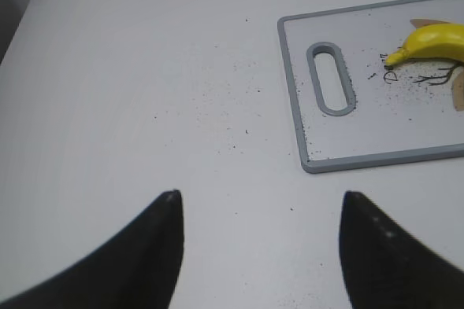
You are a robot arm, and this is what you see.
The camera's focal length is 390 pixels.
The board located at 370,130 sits 11 inches from the gripper's fingertips.
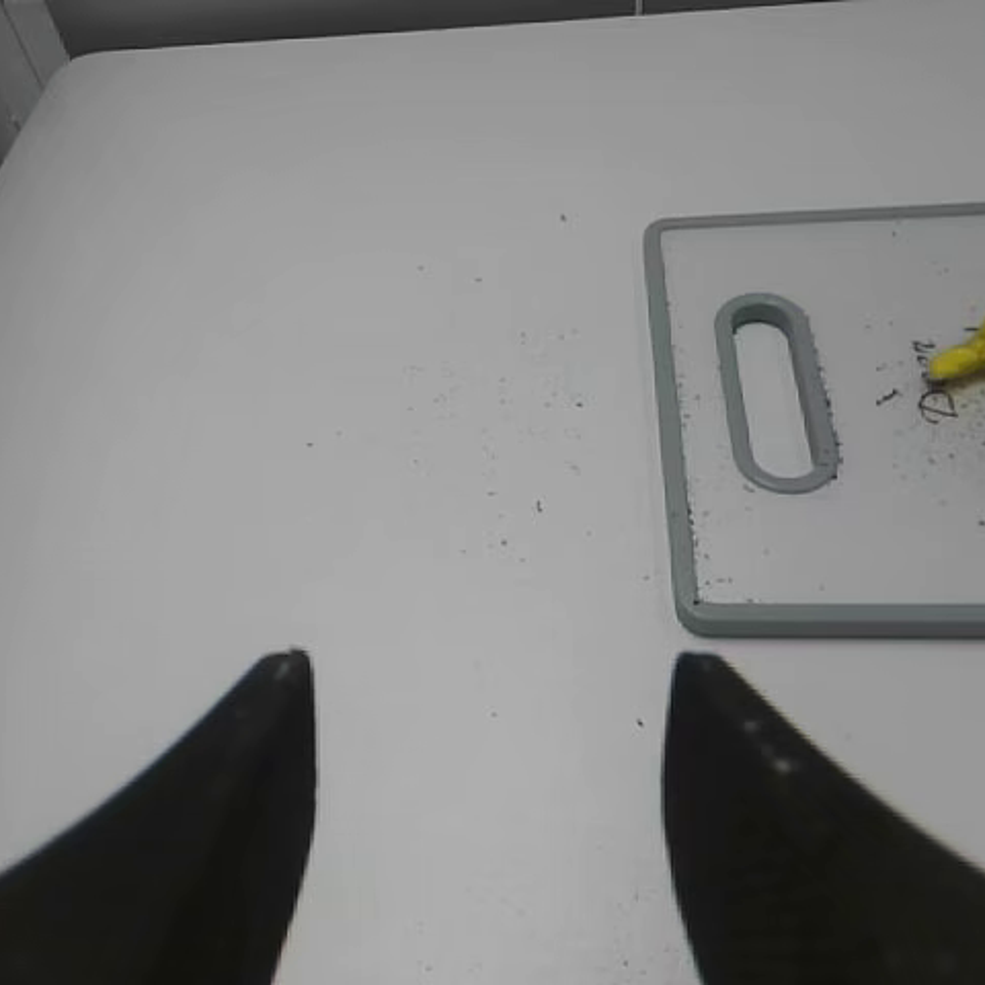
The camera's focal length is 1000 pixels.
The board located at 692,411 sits 13 inches from the gripper's fingertips.
